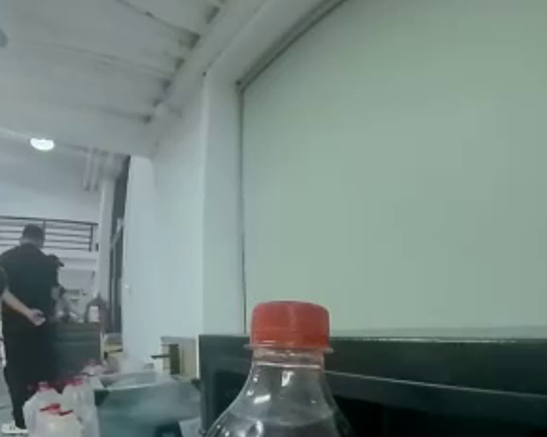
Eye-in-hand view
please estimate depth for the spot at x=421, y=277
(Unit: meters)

Roughly 0.76 meters from the viewpoint.

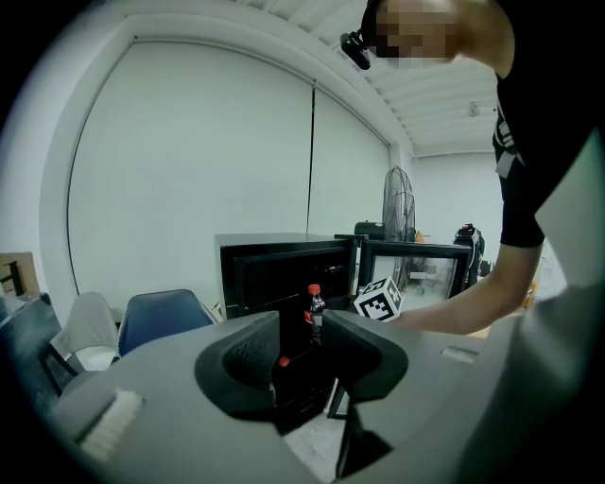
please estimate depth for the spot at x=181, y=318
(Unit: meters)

Roughly 0.41 meters from the viewpoint.

